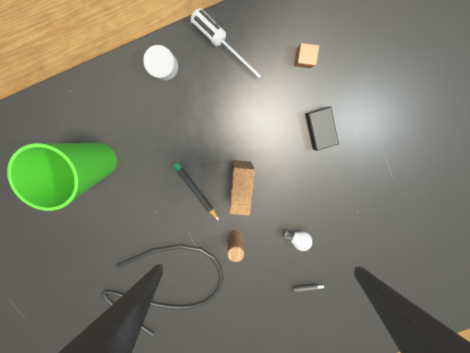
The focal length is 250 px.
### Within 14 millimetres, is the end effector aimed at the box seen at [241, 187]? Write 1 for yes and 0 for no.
0

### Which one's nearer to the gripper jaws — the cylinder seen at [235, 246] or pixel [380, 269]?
The cylinder seen at [235, 246]

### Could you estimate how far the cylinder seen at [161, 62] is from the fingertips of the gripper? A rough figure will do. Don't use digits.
Two hundred eighty-five millimetres

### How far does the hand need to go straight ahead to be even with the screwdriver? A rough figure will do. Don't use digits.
Two hundred forty-four millimetres

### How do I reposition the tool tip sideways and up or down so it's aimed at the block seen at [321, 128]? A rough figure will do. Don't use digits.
One hundred four millimetres right, forty-six millimetres up

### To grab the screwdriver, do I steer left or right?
Left

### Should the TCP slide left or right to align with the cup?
Left

